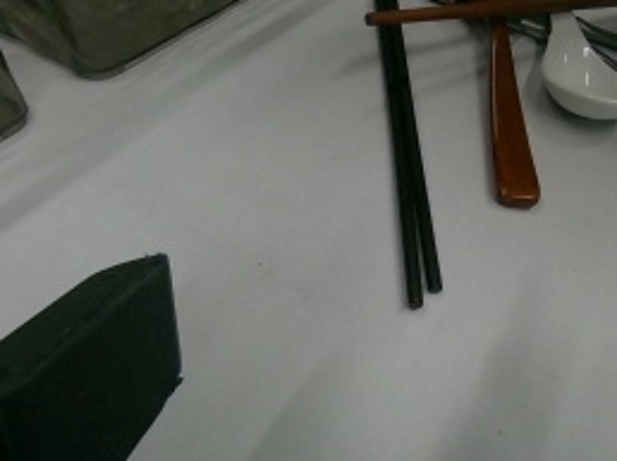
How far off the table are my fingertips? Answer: about 3.7 cm
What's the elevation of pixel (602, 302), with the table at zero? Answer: about 0.0 cm
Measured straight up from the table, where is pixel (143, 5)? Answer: about 2.1 cm
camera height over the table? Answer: about 12.9 cm
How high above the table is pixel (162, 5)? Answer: about 1.7 cm
